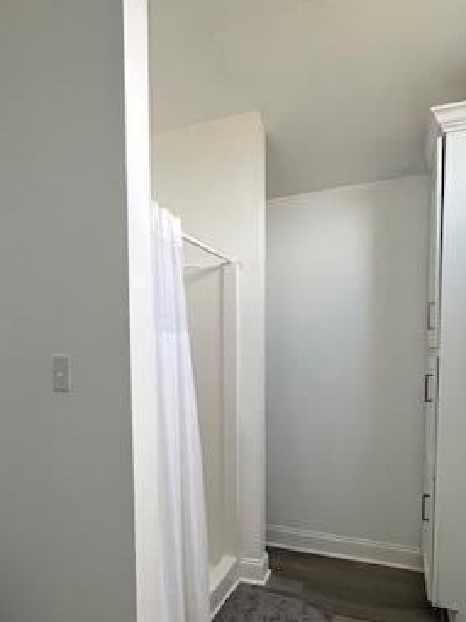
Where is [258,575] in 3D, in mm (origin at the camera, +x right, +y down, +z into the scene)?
(139, 1439, 2085)

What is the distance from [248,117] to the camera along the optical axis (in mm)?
2356

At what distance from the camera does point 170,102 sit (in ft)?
7.68

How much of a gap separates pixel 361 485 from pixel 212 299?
1429mm

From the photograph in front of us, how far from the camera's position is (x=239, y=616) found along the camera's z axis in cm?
177

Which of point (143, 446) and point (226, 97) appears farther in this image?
point (226, 97)

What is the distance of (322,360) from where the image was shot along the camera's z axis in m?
2.63

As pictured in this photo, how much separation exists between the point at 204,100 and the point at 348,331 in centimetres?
145

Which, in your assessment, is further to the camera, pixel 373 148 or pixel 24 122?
pixel 373 148

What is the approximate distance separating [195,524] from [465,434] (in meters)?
1.21

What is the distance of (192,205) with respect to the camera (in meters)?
2.44

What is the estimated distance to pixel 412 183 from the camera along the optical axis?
8.42ft

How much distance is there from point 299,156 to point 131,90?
151 cm

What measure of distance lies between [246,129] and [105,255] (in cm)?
146

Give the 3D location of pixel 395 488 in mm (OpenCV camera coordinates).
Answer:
(952, 1058, 2380)

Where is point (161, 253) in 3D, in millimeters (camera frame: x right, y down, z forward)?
(-237, -172, 1431)

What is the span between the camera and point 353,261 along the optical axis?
8.61 ft

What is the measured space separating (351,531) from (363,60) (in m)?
2.42

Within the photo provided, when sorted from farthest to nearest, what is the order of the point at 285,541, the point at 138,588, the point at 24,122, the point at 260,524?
the point at 285,541, the point at 260,524, the point at 24,122, the point at 138,588

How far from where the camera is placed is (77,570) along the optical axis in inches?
44.4

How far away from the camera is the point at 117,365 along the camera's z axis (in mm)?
1129

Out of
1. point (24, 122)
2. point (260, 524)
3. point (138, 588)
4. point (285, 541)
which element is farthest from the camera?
point (285, 541)

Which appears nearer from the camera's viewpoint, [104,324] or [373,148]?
[104,324]
